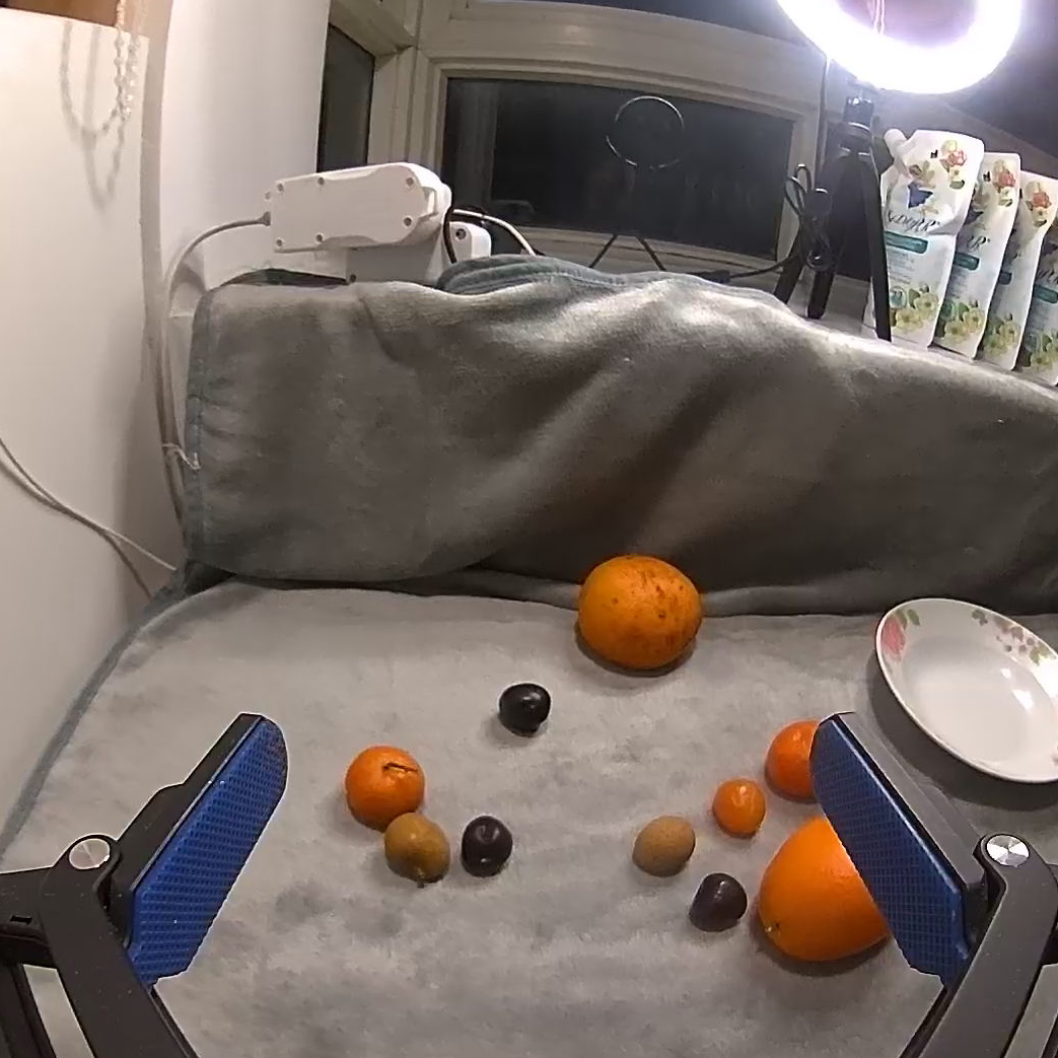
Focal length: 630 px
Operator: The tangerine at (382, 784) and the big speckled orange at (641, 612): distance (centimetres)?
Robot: about 17.0 cm
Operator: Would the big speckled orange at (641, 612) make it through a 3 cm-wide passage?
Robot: nope
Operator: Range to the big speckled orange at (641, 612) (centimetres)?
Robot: about 34.7 cm
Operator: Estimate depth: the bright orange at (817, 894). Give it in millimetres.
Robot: about 195 mm
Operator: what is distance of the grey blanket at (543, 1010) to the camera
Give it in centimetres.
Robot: about 18.7 cm
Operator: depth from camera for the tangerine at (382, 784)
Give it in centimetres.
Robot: about 25.3 cm
